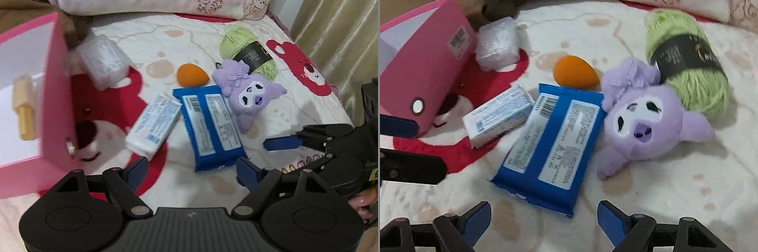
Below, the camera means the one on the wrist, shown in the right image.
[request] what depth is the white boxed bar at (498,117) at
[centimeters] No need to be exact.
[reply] 24 cm
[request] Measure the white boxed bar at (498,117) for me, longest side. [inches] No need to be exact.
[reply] 3 in
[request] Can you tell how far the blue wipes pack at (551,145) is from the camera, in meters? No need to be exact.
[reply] 0.21 m
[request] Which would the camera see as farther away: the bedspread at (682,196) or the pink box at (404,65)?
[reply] The pink box
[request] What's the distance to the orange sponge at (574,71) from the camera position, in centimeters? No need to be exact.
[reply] 22 cm
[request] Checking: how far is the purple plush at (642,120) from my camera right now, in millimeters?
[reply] 165 mm
